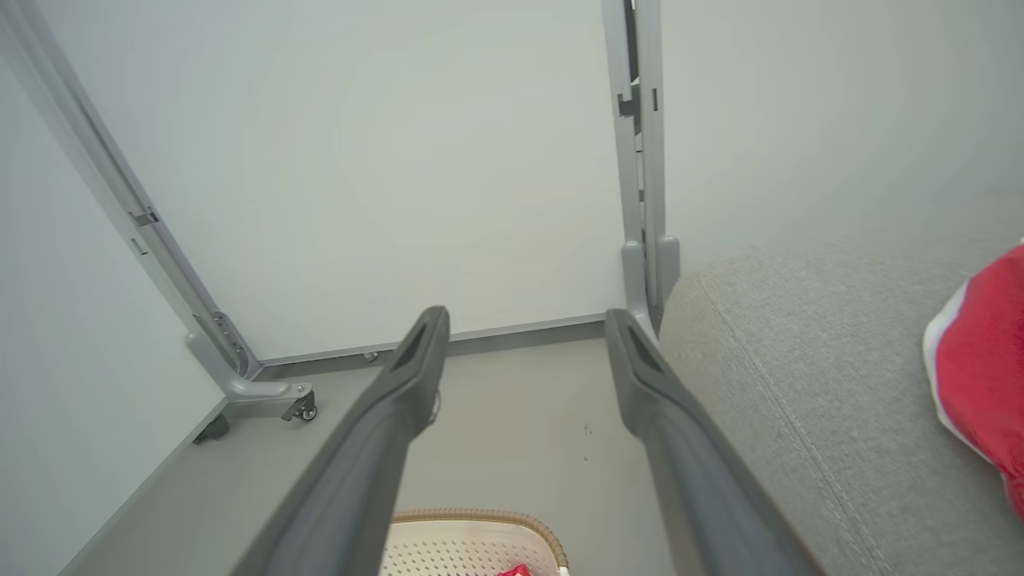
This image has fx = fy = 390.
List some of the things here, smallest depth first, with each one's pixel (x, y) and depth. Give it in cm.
- gray fabric sofa: [807, 358], 28.8 cm
- beige woven basket: [433, 542], 46.3 cm
- white partition board: [786, 121], 63.6 cm
- white partition board: [331, 174], 74.5 cm

